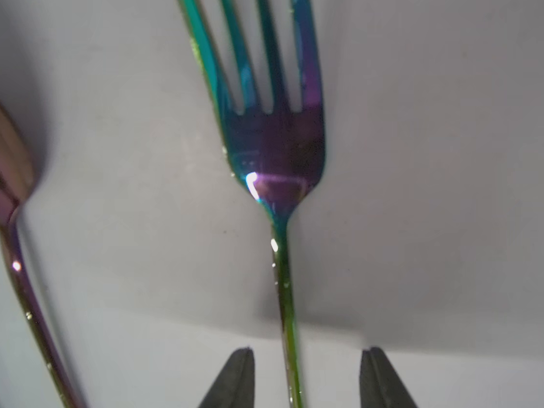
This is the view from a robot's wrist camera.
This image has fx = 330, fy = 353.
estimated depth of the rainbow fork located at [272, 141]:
7.4 cm
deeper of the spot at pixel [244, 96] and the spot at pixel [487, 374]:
the spot at pixel [487, 374]
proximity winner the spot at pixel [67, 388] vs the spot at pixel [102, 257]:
the spot at pixel [102, 257]
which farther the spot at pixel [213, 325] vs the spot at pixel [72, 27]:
the spot at pixel [213, 325]
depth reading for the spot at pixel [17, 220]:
10.1 cm
